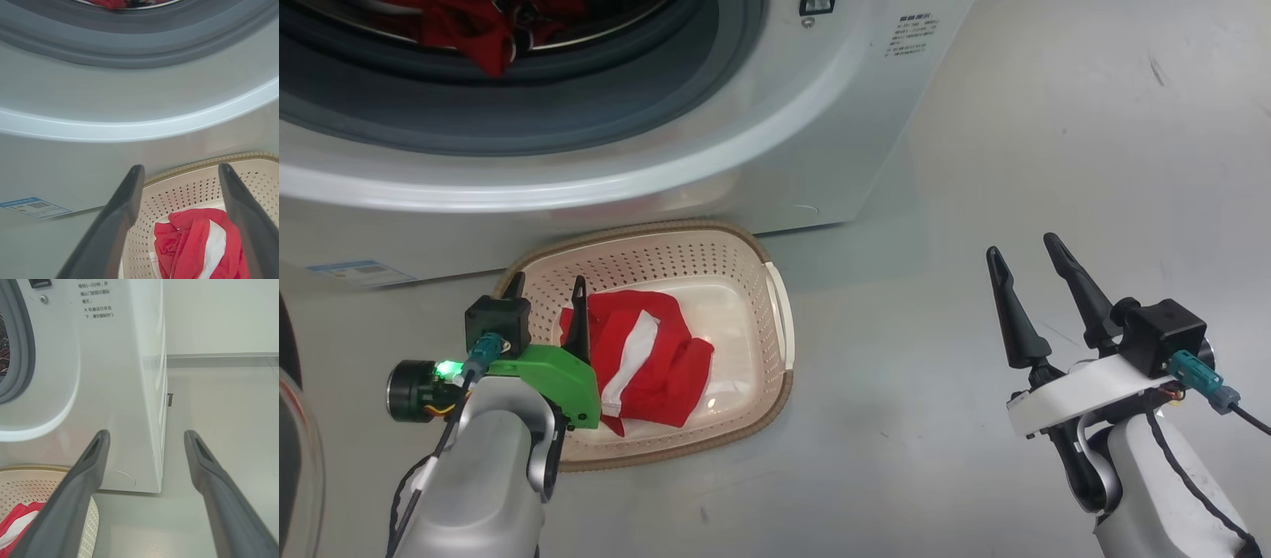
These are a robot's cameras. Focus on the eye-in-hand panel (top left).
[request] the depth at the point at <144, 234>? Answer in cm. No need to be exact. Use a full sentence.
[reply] In this image, the depth of the point at <144, 234> is roughly 32 centimeters.
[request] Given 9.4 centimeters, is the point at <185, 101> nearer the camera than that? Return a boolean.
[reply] false
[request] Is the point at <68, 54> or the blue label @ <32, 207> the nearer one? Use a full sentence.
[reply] When the point at <68, 54> and the blue label @ <32, 207> are compared by distance to the camera, the closer is the point at <68, 54>.
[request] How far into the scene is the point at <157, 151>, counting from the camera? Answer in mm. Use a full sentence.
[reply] The point at <157, 151> appears at a camera distance of 232 millimeters.
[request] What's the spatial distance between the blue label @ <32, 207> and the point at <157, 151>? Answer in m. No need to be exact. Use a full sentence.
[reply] The 3D distance between the blue label @ <32, 207> and the point at <157, 151> comes to 0.23 meters.
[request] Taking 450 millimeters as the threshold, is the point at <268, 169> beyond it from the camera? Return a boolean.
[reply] false
